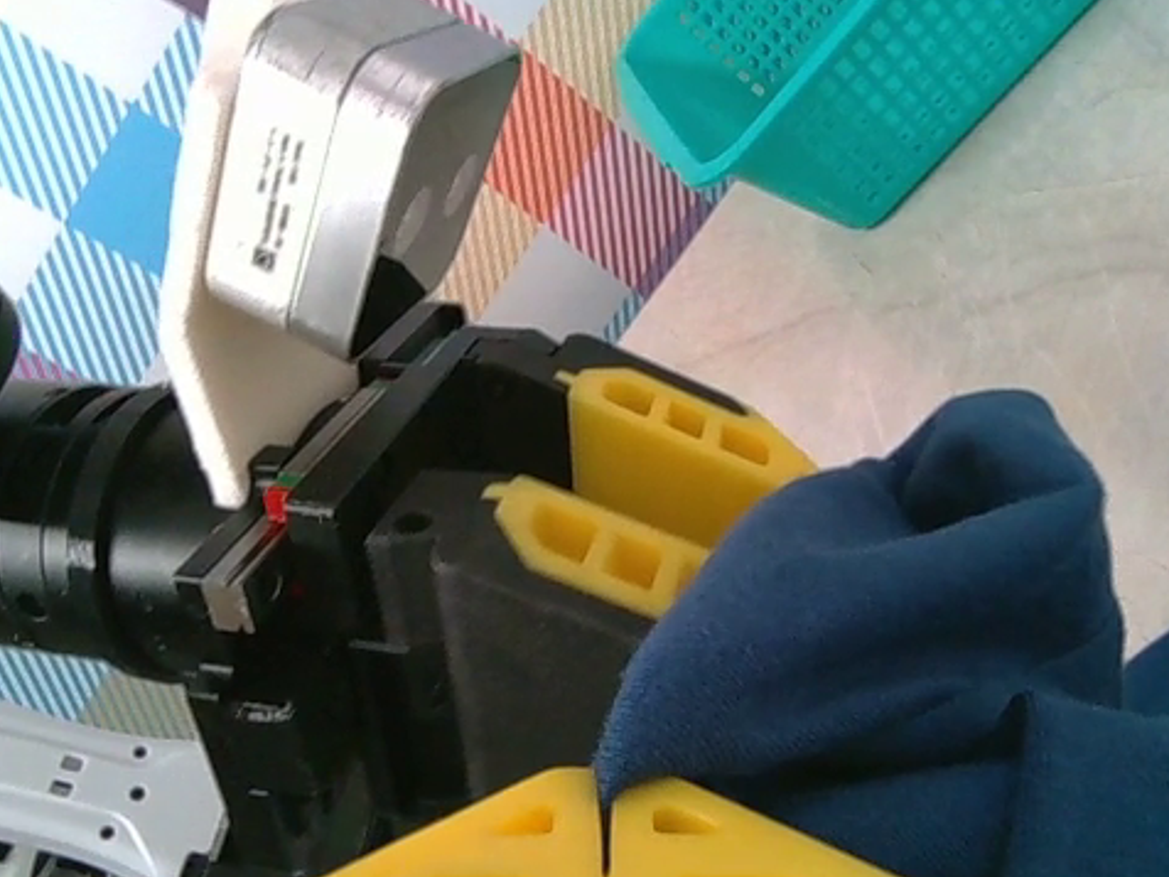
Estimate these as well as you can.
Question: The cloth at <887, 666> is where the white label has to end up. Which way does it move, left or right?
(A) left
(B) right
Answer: B

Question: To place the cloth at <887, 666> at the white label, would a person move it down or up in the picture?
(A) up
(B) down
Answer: A

